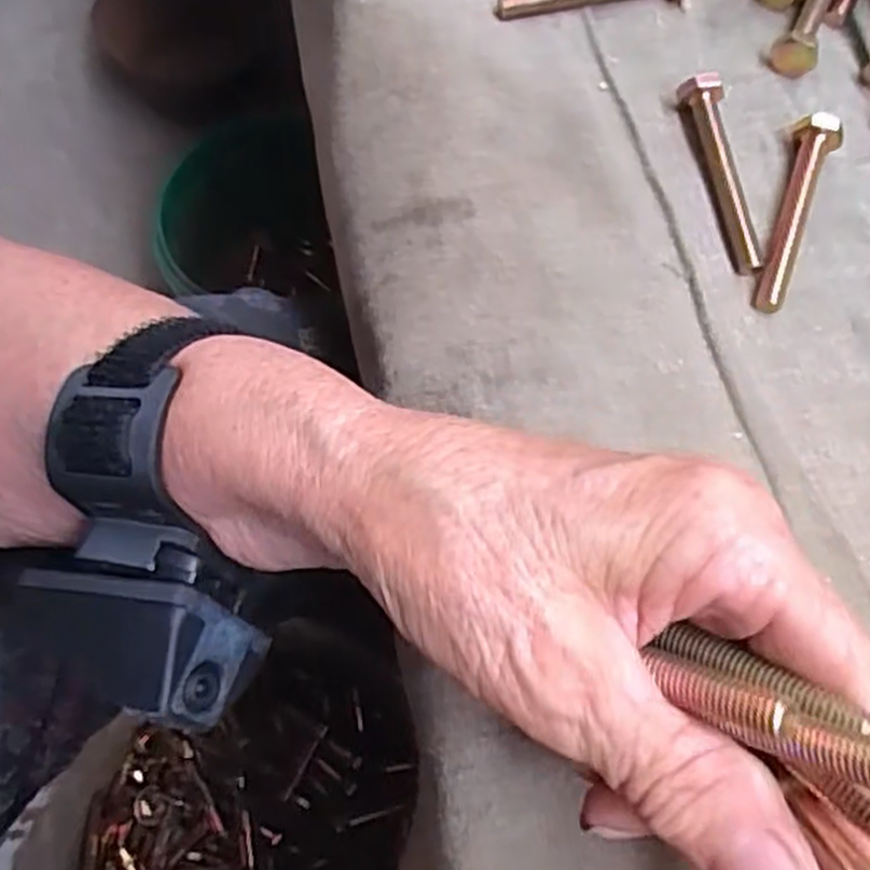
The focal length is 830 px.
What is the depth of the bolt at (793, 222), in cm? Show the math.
Endpoints: (822, 112), (772, 313)
Real size ≈ 6.2 cm
Apparent size = √((822 - 772)² + (313 - 112)²) = 207 px
Distance from the camera = focal length × real size / apparent size = 830 × 6.2 / 207 = 24.9 cm
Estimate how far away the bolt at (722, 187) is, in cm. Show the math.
Endpoints: (695, 76), (741, 276)
Real size ≈ 6.3 cm
Apparent size = √((741 - 695)² + (276 - 76)²) = 205 px
Distance from the camera = focal length × real size / apparent size = 830 × 6.3 / 205 = 25.5 cm
